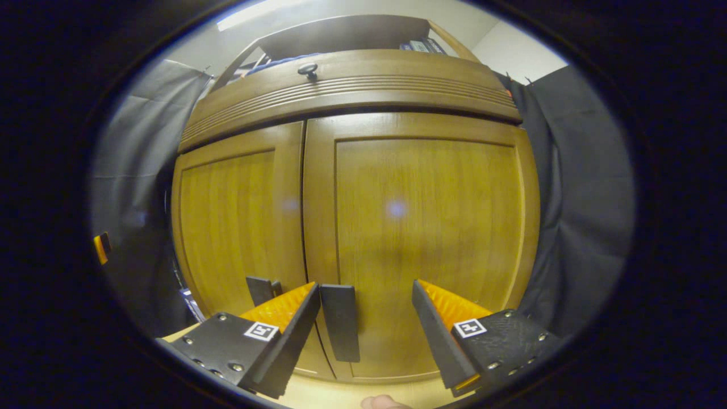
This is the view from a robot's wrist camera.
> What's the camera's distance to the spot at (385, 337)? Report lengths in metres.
0.20 m
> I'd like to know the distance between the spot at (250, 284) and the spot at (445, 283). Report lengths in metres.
0.24 m
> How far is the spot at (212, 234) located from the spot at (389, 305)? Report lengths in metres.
0.29 m
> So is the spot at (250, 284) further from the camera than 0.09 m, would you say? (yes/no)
Yes
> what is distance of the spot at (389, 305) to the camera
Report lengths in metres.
0.20 m
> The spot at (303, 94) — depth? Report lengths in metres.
0.20 m
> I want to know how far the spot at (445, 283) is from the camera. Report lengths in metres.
0.19 m
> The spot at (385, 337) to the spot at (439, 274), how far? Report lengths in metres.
0.13 m
